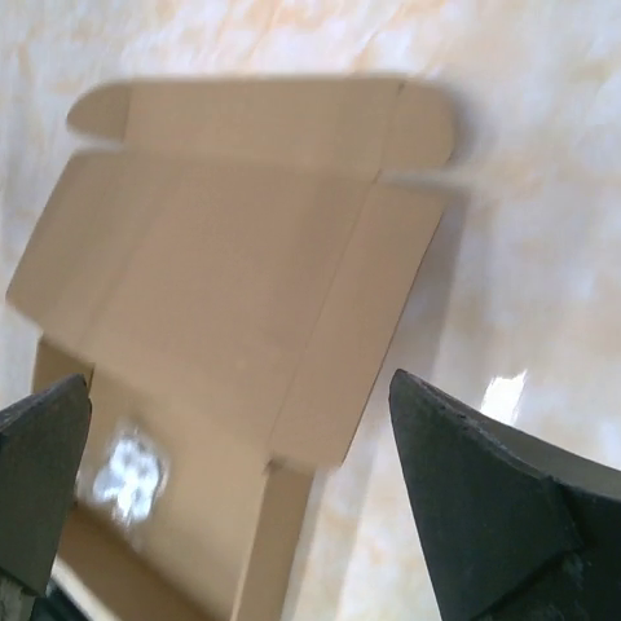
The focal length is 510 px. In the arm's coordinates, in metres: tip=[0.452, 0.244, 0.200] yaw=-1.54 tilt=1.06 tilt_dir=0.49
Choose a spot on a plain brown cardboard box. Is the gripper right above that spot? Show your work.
Plain brown cardboard box: pixel (225, 261)
Where the gripper would land: (437, 356)
Offset right in the picture ≈ -0.136 m
Offset up in the picture ≈ 0.061 m
Picture right, in the arm's axes = (cos(yaw), sin(yaw)) = (cos(-1.54), sin(-1.54)) = (0.031, -1.000)
Picture up, in the arm's axes = (-sin(yaw), cos(yaw)) = (1.000, 0.031)
Move = offset right × picture right + offset up × picture up = -0.136 × (0.031, -1.000) + 0.061 × (1.000, 0.031) = (0.057, 0.138) m
Goal = tip + move = (0.452, 0.244) + (0.057, 0.138) = (0.509, 0.382) m
Length of the move = √(0.057² + 0.138²) = 0.149 m
Lined up (within 0.02 m)? 0.149 ≥ 0.02, so no
